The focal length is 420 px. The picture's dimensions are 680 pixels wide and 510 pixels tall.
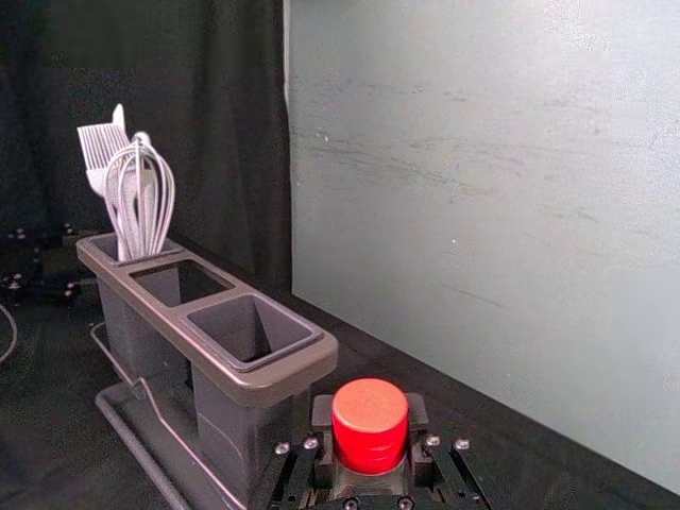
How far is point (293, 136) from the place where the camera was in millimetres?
956

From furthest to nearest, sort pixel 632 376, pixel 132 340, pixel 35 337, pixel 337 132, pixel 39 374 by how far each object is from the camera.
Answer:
1. pixel 337 132
2. pixel 632 376
3. pixel 35 337
4. pixel 39 374
5. pixel 132 340

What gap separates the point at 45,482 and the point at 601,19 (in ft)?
2.480

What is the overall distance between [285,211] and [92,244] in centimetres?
69.6

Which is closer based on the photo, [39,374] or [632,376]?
[39,374]

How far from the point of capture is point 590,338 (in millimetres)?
632

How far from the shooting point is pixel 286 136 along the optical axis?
3.096ft

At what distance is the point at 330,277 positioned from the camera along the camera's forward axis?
991mm

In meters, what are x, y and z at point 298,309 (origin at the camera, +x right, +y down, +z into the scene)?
(-0.056, 0.074, 0.575)

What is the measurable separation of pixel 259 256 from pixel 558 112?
2.340 feet

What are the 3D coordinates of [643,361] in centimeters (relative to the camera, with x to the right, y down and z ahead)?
(43.3, 15.1, 59.0)

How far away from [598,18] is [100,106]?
0.812 m

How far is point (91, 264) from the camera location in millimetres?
302

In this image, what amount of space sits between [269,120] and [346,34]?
0.247 metres

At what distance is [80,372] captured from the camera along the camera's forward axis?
0.418m

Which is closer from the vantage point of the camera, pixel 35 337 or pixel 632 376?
pixel 35 337

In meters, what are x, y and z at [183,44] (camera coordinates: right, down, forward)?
(-0.305, -0.416, 0.813)

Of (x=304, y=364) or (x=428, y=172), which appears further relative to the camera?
(x=428, y=172)

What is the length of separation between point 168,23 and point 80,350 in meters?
0.640

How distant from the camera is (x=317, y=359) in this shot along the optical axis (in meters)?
0.205

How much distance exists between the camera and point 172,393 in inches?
15.25

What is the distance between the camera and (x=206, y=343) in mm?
204

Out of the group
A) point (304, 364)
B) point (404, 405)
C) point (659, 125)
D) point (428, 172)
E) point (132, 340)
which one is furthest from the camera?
point (428, 172)
